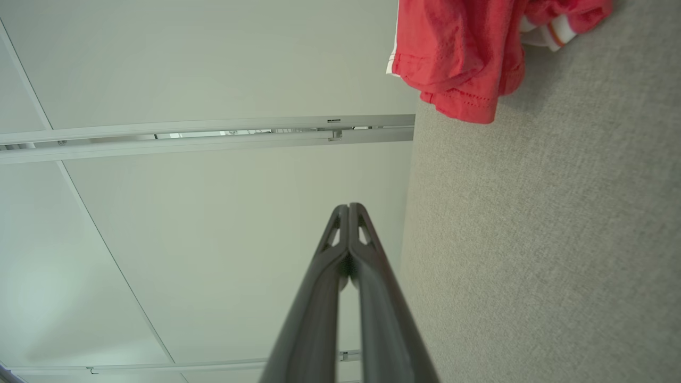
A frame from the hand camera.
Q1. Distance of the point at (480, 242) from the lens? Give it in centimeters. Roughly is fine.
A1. 23

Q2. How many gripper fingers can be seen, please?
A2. Two.

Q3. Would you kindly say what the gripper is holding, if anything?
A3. The gripper isn't holding anything; its fingertips are closed together.

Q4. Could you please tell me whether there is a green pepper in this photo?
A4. No, there isn't.

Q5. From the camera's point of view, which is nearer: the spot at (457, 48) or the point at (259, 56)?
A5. spot at (457, 48)

